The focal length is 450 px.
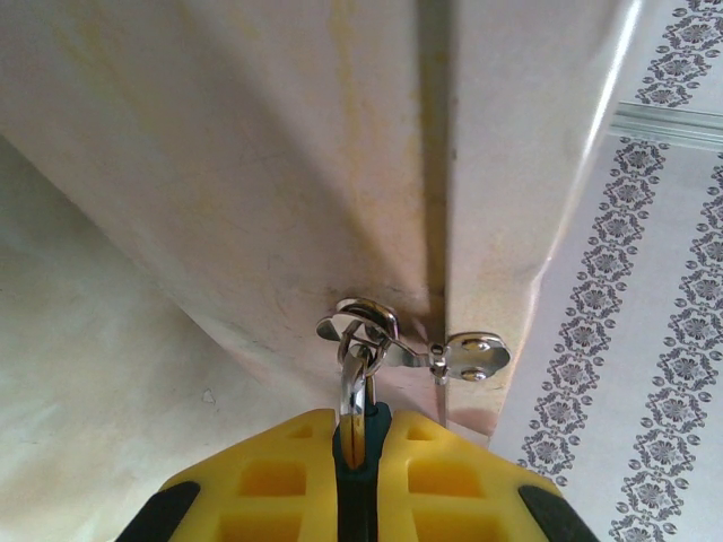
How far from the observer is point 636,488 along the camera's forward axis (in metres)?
0.598

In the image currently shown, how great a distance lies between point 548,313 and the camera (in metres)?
0.688

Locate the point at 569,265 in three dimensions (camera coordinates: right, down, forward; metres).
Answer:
(0.340, -0.014, 0.697)

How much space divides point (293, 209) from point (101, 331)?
10.3 cm

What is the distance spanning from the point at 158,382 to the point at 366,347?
0.403ft

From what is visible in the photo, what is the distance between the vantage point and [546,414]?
652mm

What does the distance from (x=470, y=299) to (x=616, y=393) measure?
2.247 feet

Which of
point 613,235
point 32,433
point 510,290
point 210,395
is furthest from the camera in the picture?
point 613,235

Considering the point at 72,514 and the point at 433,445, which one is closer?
the point at 433,445

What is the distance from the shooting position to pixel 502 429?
26.15 inches

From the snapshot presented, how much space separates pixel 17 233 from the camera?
11.0cm

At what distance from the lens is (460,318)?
0.078m

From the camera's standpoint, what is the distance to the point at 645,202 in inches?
26.98

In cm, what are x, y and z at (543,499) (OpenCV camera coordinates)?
(2.6, 3.1, 6.0)

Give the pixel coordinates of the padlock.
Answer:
[360, 486]

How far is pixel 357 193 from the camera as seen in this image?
64 mm

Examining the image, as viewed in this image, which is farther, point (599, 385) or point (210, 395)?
point (599, 385)

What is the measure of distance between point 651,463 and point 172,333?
2.240 ft
